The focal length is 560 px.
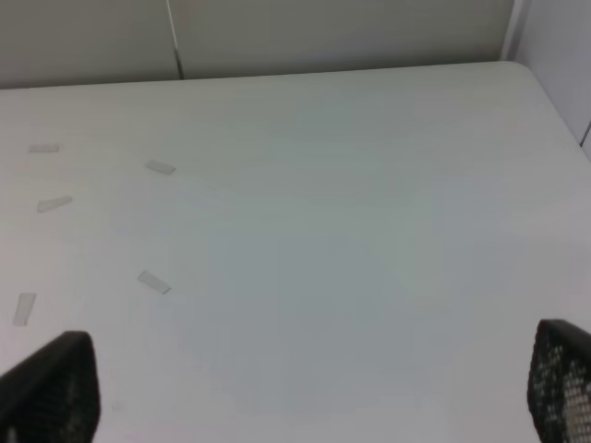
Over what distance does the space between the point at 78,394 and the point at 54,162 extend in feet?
1.80

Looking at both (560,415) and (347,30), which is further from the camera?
(347,30)

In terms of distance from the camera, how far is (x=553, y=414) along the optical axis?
0.12 metres

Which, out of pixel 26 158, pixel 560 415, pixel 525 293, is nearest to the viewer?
pixel 560 415

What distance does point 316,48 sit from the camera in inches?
29.38

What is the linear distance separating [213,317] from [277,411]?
0.317 feet

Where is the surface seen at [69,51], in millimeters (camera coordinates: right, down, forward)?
(-292, -221, 728)

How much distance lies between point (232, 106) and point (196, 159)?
106mm

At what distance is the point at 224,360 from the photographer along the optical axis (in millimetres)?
429

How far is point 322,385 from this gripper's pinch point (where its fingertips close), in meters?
0.31

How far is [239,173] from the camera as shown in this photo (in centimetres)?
58.7

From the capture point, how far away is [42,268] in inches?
19.63

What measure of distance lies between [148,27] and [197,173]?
0.799ft

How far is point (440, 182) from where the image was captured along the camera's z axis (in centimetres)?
56.8

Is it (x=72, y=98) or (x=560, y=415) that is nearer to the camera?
(x=560, y=415)

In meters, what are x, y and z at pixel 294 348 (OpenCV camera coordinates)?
(-0.003, 0.097, 0.436)

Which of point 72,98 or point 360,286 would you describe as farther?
point 72,98

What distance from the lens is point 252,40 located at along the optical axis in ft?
2.40

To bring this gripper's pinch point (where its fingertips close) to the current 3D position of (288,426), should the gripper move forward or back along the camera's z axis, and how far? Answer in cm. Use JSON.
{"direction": "forward", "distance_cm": 27.2}

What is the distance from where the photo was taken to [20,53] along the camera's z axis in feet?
2.38

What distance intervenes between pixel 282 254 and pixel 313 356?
108 mm

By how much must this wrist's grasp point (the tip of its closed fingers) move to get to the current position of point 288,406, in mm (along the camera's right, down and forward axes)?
(-9, 101, 282)

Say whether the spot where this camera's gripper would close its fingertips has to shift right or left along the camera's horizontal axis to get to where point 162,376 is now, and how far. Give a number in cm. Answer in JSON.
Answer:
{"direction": "left", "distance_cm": 10.3}

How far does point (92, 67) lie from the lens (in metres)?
0.74

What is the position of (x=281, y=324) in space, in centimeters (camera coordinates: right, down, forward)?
(-1.3, 8.1, 45.0)

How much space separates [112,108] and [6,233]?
0.21 meters

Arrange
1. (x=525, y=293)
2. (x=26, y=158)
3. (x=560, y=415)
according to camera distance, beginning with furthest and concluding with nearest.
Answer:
(x=26, y=158)
(x=525, y=293)
(x=560, y=415)
